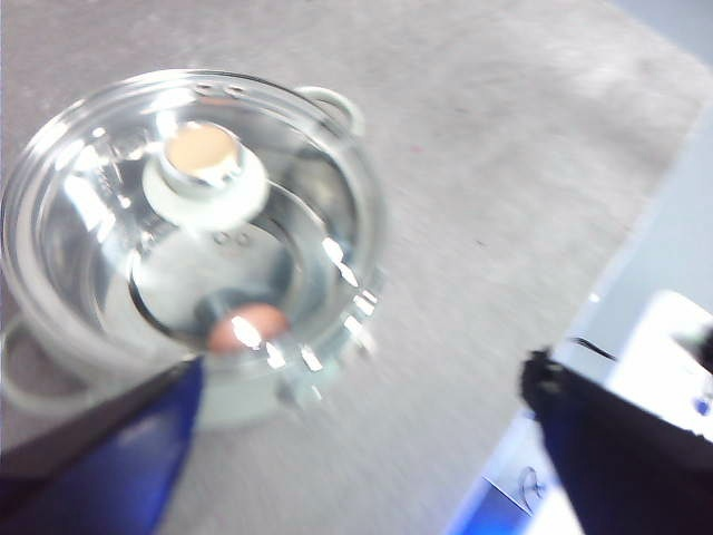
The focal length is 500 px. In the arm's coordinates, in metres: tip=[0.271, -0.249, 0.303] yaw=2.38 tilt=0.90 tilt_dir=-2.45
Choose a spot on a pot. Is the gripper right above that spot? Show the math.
Pot: at (256, 396)
Going straight down, the gripper lands at: (310, 500)
Gap right in the picture: about -0.043 m
Gap up in the picture: about 0.053 m
Picture right, in the arm's axes = (cos(yaw), sin(yaw)) = (cos(2.38), sin(2.38)) = (-0.724, 0.690)
Picture up, in the arm's axes = (-sin(yaw), cos(yaw)) = (-0.690, -0.724)
Move = gap right * picture right + gap up * picture up = -0.043 * (-0.724, 0.690) + 0.053 * (-0.690, -0.724) = (-0.005, -0.068) m
Target = tip + move = (0.271, -0.249) + (-0.005, -0.068) = (0.266, -0.317) m
Length of the move = sqrt((-0.005)^2 + (-0.068)^2) = 0.068 m
Lined up (within 0.02 m)? 0.068 >= 0.02, so no
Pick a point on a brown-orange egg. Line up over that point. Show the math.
Brown-orange egg: at (247, 327)
Going straight down, the gripper lands at: (310, 500)
Gap right in the picture: about -0.054 m
Gap up in the picture: about 0.106 m
Picture right, in the arm's axes = (cos(yaw), sin(yaw)) = (cos(2.38), sin(2.38)) = (-0.724, 0.690)
Picture up, in the arm's axes = (-sin(yaw), cos(yaw)) = (-0.690, -0.724)
Move = gap right * picture right + gap up * picture up = -0.054 * (-0.724, 0.690) + 0.106 * (-0.690, -0.724) = (-0.034, -0.114) m
Target = tip + move = (0.271, -0.249) + (-0.034, -0.114) = (0.237, -0.363) m
Length of the move = sqrt((-0.034)^2 + (-0.114)^2) = 0.119 m
Lined up to begin with (within 0.02 m)? 0.119 >= 0.02, so no
